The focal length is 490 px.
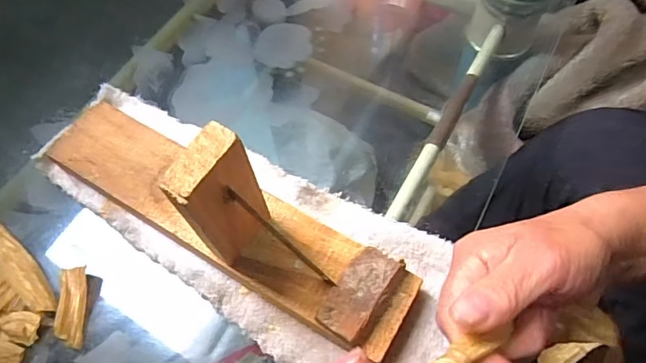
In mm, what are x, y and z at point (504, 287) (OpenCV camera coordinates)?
(87, 51, 242)

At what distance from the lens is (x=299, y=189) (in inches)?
13.94

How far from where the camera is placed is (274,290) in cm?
30.5

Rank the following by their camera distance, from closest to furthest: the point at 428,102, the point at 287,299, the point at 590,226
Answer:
the point at 590,226, the point at 287,299, the point at 428,102

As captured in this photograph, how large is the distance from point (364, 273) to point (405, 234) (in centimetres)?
5.4

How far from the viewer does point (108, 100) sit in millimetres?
395

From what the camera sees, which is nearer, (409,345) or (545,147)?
(409,345)

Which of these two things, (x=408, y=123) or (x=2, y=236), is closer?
(x=2, y=236)

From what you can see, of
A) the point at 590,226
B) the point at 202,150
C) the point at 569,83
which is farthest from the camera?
the point at 569,83

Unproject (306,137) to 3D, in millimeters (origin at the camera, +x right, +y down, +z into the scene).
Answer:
(-23, -60, 672)

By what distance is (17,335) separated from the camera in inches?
12.24

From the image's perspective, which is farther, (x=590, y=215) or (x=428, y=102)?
(x=428, y=102)

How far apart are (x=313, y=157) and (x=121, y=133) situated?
0.34 meters

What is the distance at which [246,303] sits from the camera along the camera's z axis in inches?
12.55

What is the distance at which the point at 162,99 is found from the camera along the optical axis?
41.0 cm

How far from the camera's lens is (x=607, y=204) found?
29.5cm

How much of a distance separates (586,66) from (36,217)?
0.58 meters

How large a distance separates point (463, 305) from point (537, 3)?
41.7cm

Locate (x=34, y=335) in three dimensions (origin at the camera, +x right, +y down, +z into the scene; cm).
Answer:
(-18.5, 9.9, 31.1)

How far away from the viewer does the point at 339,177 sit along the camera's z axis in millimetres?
695

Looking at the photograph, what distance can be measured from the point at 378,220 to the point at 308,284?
0.232 ft

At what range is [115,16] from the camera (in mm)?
600

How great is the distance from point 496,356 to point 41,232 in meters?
0.31
